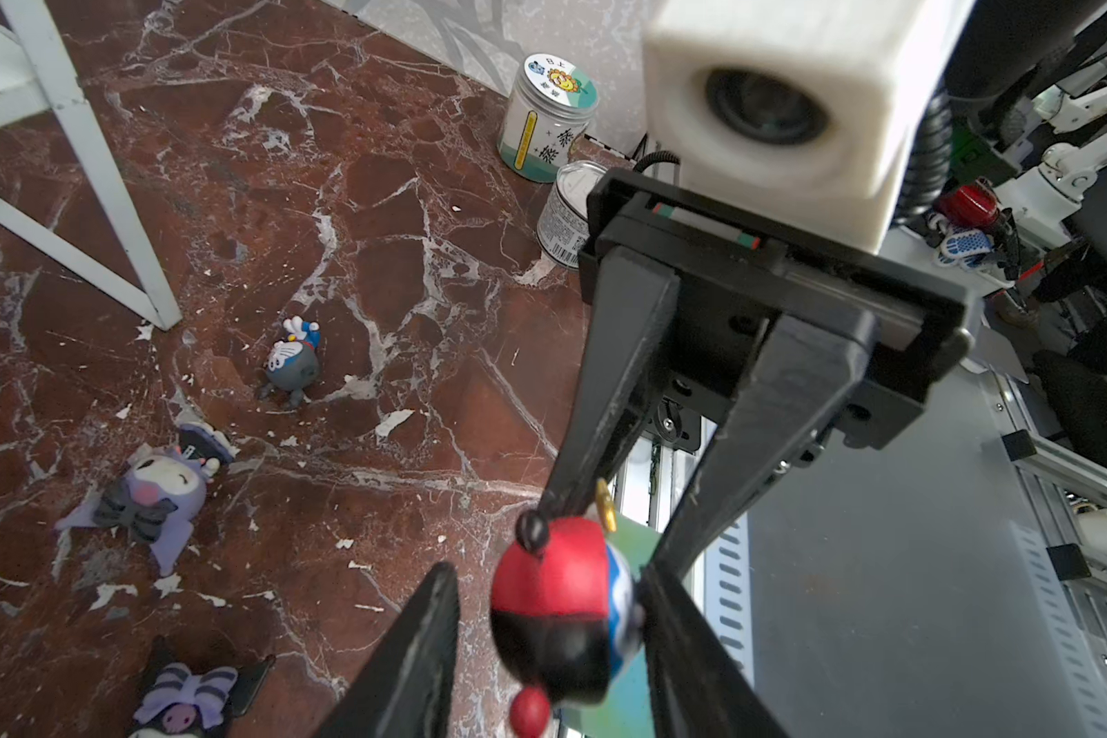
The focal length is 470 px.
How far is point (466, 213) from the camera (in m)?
0.44
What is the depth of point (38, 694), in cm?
20.2
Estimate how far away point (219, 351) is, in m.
0.30
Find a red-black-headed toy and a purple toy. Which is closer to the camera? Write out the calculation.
Red-black-headed toy: at (564, 612), depth ~ 7.8 cm
Purple toy: at (150, 500), depth ~ 22.4 cm
Depths: 7.8 < 22.4
Answer: red-black-headed toy
